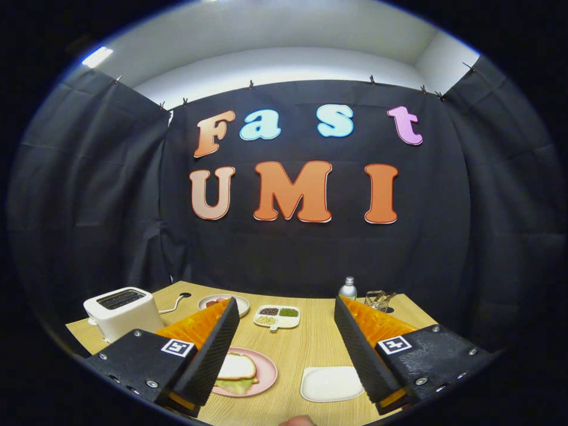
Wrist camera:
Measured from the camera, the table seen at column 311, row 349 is 39.9cm away.
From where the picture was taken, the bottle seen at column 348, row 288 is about 53.5cm away.
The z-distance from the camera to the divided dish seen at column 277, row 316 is 57.9cm.
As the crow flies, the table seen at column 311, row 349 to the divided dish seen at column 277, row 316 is 20.5cm.
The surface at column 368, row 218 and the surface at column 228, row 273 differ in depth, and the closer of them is the surface at column 368, row 218.
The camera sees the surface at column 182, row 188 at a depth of 110.4cm.
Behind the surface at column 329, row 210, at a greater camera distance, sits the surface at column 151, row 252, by 16.7cm.
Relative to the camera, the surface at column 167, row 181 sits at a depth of 114.0cm.
